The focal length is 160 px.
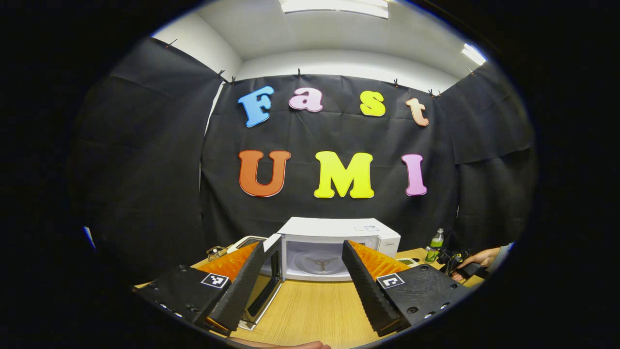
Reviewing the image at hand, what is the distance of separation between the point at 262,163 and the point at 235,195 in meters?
0.260

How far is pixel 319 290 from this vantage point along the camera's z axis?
393 mm

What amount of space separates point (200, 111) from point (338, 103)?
35.43 inches

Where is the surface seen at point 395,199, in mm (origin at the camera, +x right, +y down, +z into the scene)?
(502, 153, 782)

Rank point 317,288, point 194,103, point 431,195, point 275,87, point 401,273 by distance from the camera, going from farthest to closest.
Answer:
point 275,87, point 431,195, point 194,103, point 317,288, point 401,273

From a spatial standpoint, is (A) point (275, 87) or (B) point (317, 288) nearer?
(B) point (317, 288)

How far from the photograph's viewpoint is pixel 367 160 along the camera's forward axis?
845 millimetres

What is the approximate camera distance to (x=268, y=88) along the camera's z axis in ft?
2.923

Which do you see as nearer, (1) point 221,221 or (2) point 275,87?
(1) point 221,221

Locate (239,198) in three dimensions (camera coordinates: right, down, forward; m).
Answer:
(-0.386, 0.137, 0.802)

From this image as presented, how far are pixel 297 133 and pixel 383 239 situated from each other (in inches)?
29.82

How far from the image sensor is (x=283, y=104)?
89.0cm

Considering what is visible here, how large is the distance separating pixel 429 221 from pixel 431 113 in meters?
0.932

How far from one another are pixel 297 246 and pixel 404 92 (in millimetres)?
1413

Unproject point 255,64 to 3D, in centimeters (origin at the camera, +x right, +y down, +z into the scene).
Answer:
(-47.7, -114.2, 97.1)

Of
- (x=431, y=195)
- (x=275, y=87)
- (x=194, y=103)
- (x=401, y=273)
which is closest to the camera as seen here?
(x=401, y=273)

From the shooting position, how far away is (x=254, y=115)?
865 mm

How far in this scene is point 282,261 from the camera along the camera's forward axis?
43.7 centimetres

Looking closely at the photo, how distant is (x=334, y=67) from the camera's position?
96.9cm

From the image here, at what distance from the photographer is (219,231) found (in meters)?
0.776

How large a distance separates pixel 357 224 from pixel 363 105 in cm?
83.9

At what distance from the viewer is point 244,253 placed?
10.8 cm

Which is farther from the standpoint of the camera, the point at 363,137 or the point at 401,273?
the point at 363,137
